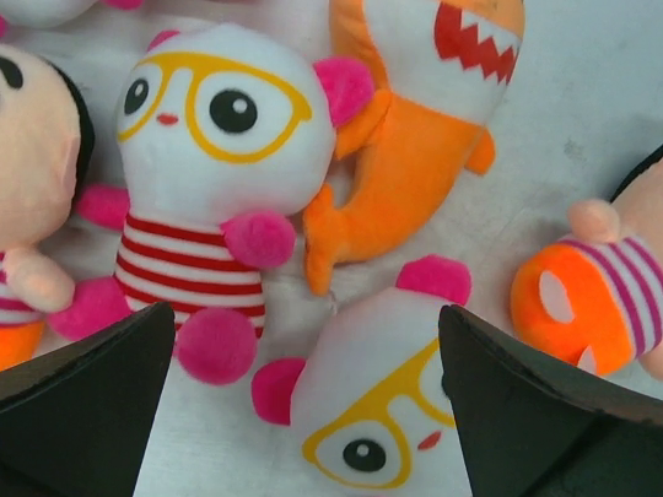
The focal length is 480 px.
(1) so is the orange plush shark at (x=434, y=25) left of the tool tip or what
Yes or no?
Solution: no
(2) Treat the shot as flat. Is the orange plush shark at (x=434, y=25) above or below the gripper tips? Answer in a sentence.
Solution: The orange plush shark at (x=434, y=25) appears above the gripper tips in the shot.
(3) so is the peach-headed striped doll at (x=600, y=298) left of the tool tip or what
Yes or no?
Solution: no
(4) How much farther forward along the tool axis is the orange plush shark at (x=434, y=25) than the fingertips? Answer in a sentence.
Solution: In the gripper's forward direction, the gap from the tips to the orange plush shark at (x=434, y=25) measures 15.8 centimetres.
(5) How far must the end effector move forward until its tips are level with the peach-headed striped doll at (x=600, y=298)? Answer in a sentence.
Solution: The remaining forward travel before the fingers are even with the peach-headed striped doll at (x=600, y=298) is 6.5 centimetres.
